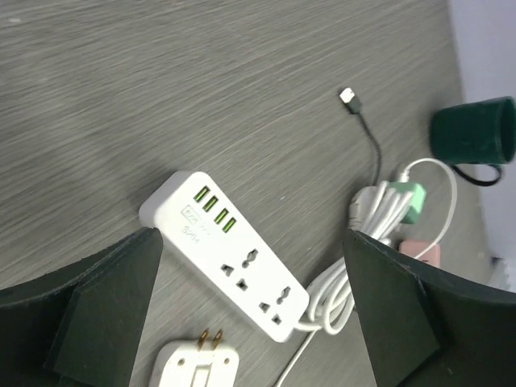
hmm, the white adapter near 201,226... left of my hand or right?
[A] right
[B] left
B
How far is the white adapter near 201,226 beyond where the jaws currently end, along the gripper axis?
[A] 7.9 centimeters
[B] 4.0 centimeters
[C] 2.1 centimeters
B
